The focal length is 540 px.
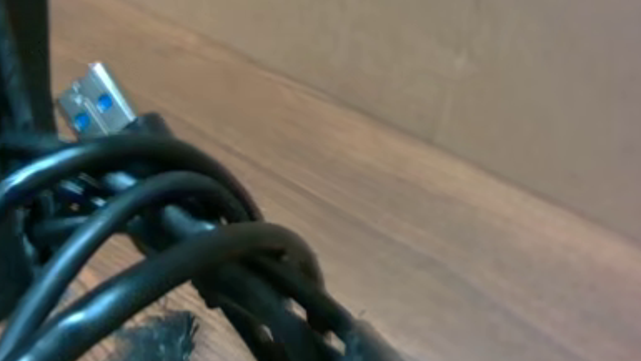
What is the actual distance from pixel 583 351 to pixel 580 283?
0.239 feet

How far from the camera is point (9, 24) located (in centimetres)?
8.8

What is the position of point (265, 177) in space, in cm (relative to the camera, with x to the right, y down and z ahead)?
(-6.1, -0.4, 58.5)

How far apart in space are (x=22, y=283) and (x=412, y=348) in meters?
0.410

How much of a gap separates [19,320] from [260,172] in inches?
20.44

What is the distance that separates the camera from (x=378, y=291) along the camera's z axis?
495mm

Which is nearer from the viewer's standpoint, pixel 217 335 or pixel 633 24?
pixel 217 335

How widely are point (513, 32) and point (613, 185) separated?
0.180 m

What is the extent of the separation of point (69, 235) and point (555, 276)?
0.520 metres

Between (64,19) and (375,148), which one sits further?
(64,19)

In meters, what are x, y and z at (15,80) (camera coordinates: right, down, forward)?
(-0.052, -0.017, 0.087)

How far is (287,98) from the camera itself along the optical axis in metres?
0.695

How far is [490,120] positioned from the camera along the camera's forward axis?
1.970ft

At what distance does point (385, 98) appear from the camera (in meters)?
0.665

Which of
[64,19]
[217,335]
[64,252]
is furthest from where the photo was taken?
[64,19]

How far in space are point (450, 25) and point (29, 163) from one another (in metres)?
0.543

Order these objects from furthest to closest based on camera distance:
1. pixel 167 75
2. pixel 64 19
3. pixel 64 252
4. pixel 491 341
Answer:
1. pixel 64 19
2. pixel 167 75
3. pixel 491 341
4. pixel 64 252

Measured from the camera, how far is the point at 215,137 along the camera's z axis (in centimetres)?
62.6

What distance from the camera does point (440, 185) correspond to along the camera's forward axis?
0.607 metres

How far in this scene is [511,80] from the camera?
1.847 ft

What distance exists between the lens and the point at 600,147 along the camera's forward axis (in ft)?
1.795

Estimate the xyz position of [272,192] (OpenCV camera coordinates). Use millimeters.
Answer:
(-52, 12, 569)

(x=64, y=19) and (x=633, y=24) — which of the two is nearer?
(x=633, y=24)
